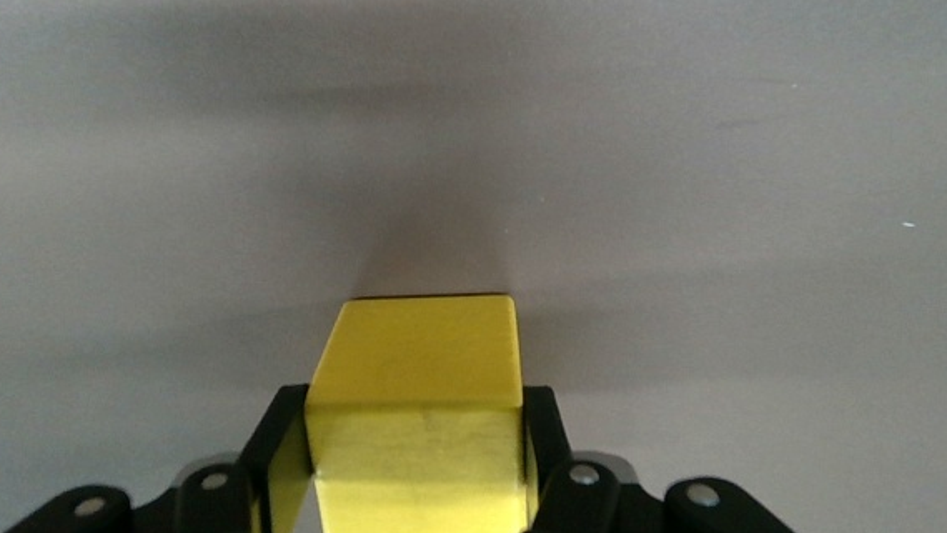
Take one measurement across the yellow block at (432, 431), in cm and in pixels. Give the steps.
Physical size ≈ 4.6 cm
Edges: (308, 436), (521, 429)
Apparent size = √((521 − 308)² + (436 − 429)²) = 213 px
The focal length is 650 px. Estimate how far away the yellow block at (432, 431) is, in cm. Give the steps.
Depth = focal length × physical size / apparent size = 650 × 4.6 / 213 = 14.0 cm
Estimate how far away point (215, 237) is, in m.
0.178
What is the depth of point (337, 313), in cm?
18.4
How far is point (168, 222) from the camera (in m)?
0.177
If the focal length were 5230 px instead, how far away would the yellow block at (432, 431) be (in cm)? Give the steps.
Depth = focal length × physical size / apparent size = 5230 × 4.6 / 213 = 112.9 cm
